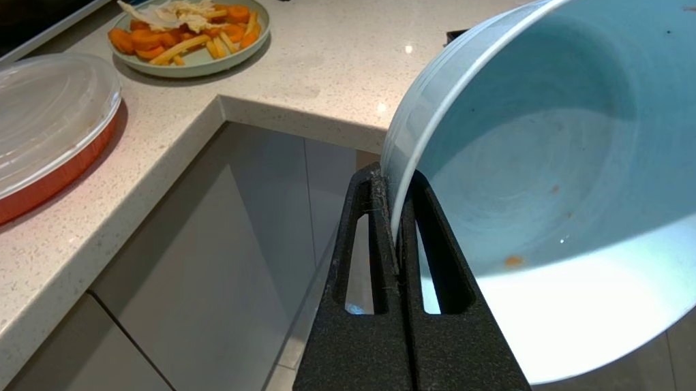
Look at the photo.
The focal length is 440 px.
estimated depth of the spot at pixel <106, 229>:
381 millimetres
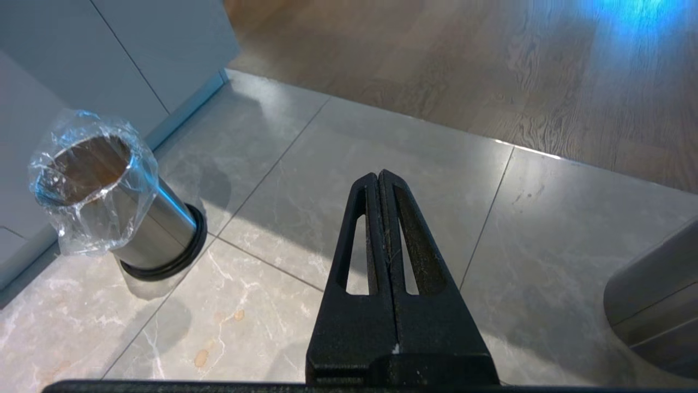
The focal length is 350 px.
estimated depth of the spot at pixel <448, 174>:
914 millimetres
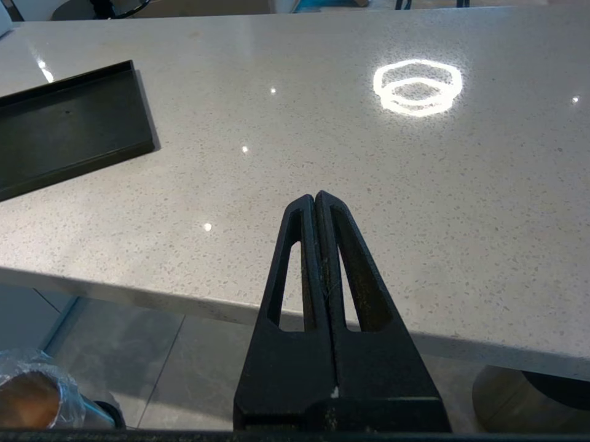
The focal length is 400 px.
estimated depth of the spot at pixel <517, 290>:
323 millimetres
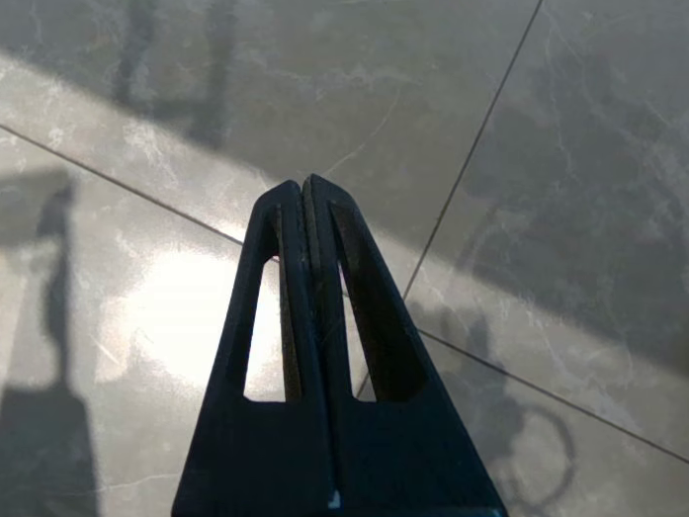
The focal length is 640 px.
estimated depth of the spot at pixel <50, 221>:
625 millimetres
